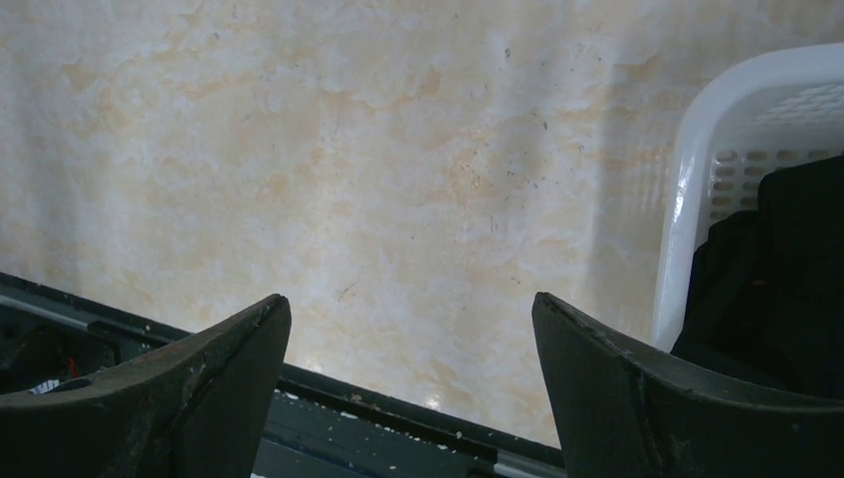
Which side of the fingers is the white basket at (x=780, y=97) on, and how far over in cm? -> Should be 16.6 cm to the right.
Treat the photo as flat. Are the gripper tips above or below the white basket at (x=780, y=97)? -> In the photo, the gripper tips are below the white basket at (x=780, y=97).
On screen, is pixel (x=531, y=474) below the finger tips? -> Yes.
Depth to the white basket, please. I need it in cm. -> The depth is 19.2 cm.
